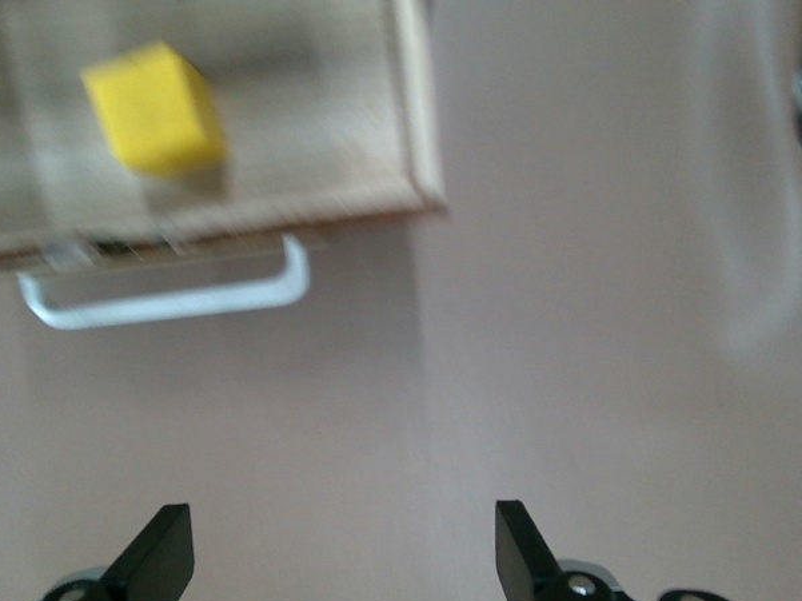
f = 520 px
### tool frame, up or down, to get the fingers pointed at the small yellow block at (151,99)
up

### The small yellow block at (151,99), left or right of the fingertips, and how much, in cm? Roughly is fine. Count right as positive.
-11

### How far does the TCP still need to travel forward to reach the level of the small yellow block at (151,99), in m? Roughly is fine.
0.12

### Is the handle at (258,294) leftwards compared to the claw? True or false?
True

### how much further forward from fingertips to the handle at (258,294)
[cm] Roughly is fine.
20

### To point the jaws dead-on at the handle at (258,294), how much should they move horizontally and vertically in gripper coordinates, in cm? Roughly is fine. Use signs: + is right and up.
[-7, 6]

